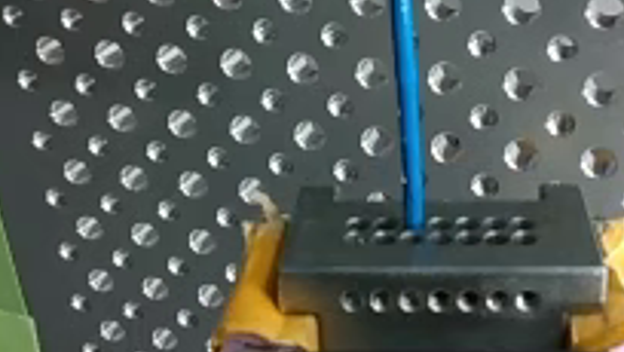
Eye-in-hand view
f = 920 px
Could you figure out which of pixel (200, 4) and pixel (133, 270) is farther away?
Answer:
pixel (133, 270)
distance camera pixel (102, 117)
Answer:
0.284 m
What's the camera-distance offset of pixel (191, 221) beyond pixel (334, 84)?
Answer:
0.042 m
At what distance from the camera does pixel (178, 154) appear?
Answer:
0.279 m
